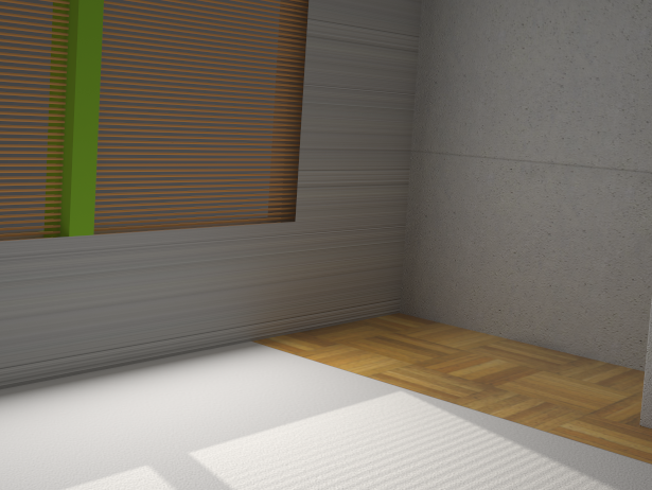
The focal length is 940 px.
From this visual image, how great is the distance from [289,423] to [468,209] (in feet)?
7.93

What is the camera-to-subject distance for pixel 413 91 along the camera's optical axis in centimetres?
613

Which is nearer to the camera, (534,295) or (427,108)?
(534,295)

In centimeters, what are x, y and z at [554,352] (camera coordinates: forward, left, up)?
(555, -133, -62)

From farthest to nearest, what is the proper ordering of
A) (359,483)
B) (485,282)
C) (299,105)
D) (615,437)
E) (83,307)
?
(485,282) → (299,105) → (83,307) → (615,437) → (359,483)

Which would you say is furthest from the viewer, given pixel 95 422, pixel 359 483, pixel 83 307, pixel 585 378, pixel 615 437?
pixel 585 378

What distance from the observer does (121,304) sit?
180 inches

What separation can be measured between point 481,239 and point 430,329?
645mm

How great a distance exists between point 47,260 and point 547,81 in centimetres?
305

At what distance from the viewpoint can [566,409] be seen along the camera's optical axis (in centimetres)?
446

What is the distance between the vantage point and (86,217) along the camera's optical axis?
14.3ft

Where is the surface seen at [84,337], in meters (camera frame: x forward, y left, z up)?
(4.44, 1.15, -0.44)

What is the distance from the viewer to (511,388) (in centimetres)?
474

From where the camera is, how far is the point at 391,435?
393cm

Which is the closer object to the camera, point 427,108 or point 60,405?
point 60,405

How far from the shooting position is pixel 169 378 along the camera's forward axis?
450cm

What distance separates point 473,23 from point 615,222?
1516 mm

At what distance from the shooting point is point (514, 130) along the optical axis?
568 cm

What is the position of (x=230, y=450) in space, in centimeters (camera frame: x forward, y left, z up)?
(363, 37, -78)

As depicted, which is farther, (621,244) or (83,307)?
(621,244)

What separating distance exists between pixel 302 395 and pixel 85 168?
1.46 meters

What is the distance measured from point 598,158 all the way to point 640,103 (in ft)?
1.26

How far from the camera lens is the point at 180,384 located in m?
4.41
